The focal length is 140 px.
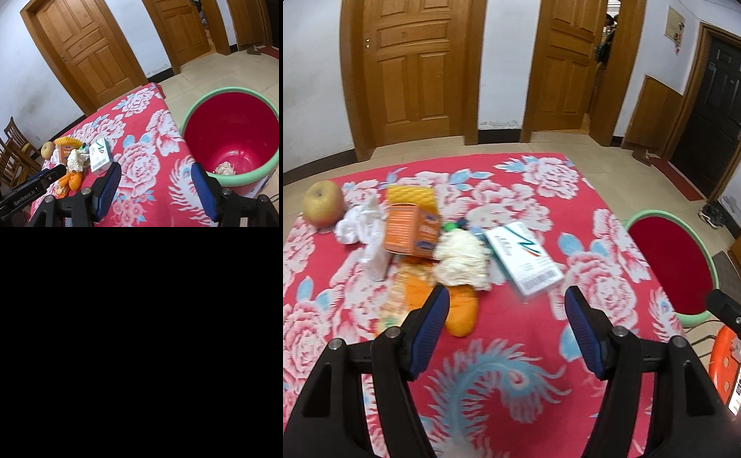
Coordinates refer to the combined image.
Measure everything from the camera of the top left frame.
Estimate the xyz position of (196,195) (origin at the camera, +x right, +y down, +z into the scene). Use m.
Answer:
(0.074, 0.110, 0.149)

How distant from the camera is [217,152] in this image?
0.406m

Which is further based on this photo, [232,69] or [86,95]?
[86,95]

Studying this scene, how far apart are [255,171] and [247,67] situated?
1.645 m

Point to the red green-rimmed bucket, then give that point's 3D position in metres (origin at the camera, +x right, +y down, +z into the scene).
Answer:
[233,182], at (0.137, 0.098, 0.148)

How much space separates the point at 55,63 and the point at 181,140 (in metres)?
1.815

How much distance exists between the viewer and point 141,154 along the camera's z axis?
25.7 centimetres

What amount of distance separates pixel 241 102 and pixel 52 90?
1.986 metres

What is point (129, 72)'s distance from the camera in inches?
72.35

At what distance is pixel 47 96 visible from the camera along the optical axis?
63.63 inches

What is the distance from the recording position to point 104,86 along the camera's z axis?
1.909 meters

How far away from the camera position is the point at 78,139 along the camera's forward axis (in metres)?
0.444

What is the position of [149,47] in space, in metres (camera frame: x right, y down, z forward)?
(0.100, -0.787, 1.512)

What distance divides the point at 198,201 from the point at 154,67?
1.673m

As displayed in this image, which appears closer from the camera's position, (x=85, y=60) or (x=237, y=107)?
(x=237, y=107)

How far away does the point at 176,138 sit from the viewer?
0.800 feet

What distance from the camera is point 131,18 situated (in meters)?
1.292

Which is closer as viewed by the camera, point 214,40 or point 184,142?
point 184,142
